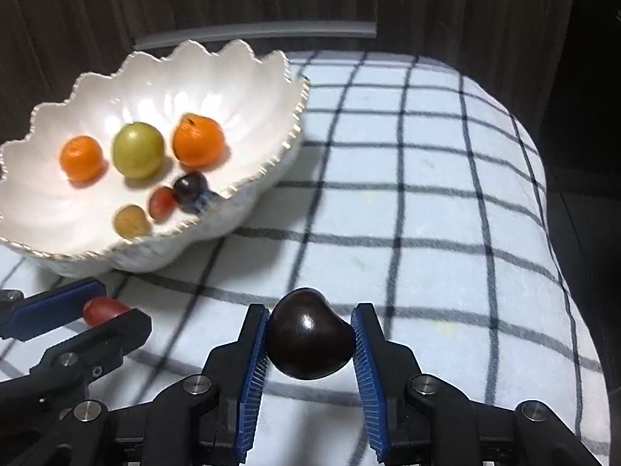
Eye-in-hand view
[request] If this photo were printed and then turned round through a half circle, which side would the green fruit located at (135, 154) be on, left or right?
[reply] right
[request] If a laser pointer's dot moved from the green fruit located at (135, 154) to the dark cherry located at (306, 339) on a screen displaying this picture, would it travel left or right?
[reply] right
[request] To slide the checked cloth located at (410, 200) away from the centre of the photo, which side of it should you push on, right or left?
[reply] left
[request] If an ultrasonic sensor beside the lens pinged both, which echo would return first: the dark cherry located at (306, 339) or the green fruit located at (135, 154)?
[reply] the dark cherry
